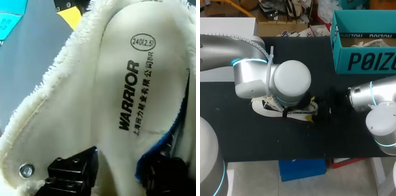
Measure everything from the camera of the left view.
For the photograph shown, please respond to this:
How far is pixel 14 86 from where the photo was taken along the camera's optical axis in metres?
0.260

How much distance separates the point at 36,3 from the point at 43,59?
123 mm

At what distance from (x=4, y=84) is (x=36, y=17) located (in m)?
0.218

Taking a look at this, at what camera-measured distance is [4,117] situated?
354 millimetres

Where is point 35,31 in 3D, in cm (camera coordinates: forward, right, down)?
(19.0, -10.8, -10.9)

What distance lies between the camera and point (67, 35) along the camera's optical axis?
5.81 inches

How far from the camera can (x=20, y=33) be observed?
22.6 cm

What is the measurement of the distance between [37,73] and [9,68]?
0.146 metres

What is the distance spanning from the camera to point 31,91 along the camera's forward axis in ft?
0.696

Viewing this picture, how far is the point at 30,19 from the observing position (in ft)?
0.656

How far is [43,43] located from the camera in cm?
17.8

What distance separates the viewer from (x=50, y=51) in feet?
0.556

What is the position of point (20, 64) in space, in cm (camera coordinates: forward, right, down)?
(22.8, -15.1, -6.3)

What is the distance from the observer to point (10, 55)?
10.45 inches

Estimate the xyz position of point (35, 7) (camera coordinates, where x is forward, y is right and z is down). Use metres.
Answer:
(0.189, -0.119, -0.161)

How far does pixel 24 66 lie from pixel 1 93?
0.201 meters

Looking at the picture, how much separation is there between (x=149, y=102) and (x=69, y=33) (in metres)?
0.123

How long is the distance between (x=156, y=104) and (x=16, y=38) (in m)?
0.303
